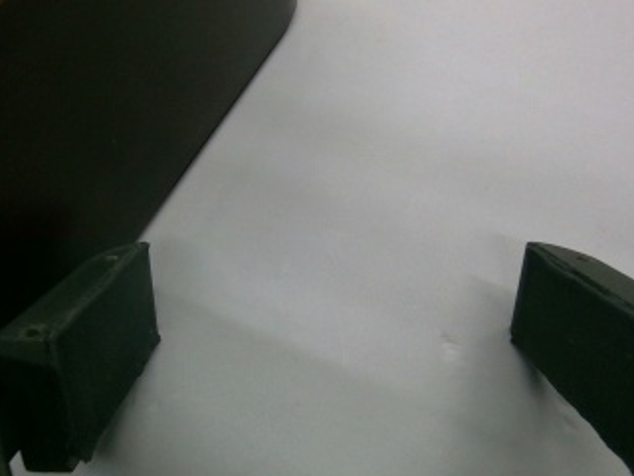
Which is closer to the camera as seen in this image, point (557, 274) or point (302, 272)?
point (557, 274)

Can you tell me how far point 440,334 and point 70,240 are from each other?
0.103 metres

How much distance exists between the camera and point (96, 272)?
0.254 ft

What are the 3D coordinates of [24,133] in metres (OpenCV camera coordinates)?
(-0.063, -0.023, 0.090)

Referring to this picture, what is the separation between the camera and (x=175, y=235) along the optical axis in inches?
5.55

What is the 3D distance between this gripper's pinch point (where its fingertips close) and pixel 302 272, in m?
0.024

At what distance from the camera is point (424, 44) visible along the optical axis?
18.6cm

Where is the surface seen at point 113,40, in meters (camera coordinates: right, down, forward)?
(-0.051, -0.049, 0.104)

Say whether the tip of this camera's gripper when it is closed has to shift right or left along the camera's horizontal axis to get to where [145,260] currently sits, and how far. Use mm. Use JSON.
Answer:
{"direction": "left", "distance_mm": 41}

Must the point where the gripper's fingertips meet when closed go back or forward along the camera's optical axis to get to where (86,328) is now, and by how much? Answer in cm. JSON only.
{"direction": "back", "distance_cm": 4.5}

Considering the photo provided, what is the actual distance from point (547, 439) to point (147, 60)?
0.482ft

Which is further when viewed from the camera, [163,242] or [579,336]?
[163,242]

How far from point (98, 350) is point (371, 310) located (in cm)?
7.9

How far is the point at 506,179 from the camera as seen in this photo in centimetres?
15.3

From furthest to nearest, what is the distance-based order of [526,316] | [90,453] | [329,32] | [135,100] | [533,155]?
[329,32] → [533,155] → [135,100] → [526,316] → [90,453]

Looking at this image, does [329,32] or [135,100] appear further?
[329,32]

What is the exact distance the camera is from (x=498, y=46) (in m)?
0.186

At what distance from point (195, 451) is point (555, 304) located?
9.3 centimetres

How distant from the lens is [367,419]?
115mm

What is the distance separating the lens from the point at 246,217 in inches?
5.69

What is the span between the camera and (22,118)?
0.089 meters

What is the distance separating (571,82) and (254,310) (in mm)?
154

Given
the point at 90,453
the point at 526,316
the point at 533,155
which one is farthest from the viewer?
the point at 533,155

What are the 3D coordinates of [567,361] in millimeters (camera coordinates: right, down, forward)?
(48, 24, 84)

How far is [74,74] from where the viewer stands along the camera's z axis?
0.097 metres

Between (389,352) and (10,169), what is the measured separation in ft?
0.343

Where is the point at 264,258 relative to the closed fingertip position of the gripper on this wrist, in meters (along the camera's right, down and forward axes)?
(-0.021, 0.000, 0.024)
